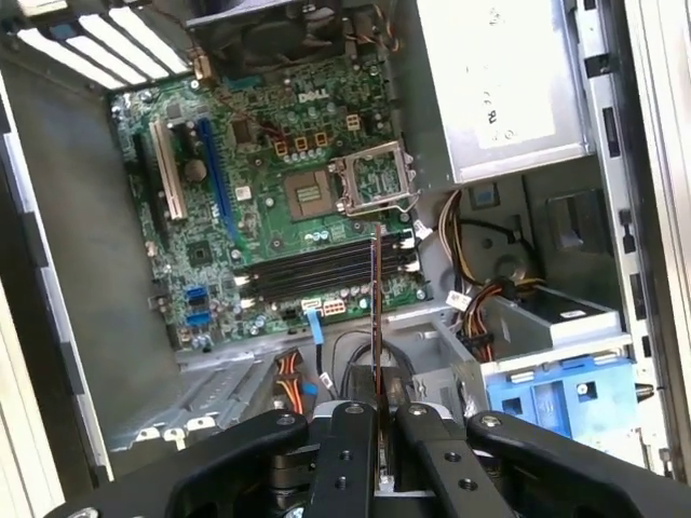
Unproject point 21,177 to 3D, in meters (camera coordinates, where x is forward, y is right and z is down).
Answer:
(0.235, -0.181, -0.048)

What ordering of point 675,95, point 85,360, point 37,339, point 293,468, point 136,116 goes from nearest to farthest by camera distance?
1. point 293,468
2. point 675,95
3. point 37,339
4. point 85,360
5. point 136,116

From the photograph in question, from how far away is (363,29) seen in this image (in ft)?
1.076

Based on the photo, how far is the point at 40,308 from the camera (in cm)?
23.7

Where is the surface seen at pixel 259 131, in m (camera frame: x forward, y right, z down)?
(0.378, -0.077, -0.118)

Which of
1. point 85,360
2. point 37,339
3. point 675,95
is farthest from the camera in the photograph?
point 85,360

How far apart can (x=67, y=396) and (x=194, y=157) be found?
22.1 cm

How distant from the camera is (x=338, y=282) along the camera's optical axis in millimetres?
383

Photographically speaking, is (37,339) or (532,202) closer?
(37,339)

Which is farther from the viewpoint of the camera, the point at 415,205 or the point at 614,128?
the point at 415,205

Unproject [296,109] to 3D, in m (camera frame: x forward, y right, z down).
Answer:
(0.376, -0.044, -0.136)

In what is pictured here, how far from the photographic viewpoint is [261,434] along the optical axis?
102mm

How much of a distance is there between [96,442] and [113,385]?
5.1 centimetres

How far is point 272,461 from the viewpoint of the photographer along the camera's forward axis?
10.3 cm

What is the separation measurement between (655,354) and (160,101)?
41.7cm

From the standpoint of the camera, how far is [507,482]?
0.329 feet

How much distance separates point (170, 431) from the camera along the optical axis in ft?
0.840

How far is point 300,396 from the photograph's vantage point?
0.338 metres

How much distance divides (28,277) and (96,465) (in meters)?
0.116

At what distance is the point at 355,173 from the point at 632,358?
0.810ft

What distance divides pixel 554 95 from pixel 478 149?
0.167 feet

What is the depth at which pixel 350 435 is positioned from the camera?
0.100 m

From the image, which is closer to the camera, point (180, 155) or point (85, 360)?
point (85, 360)
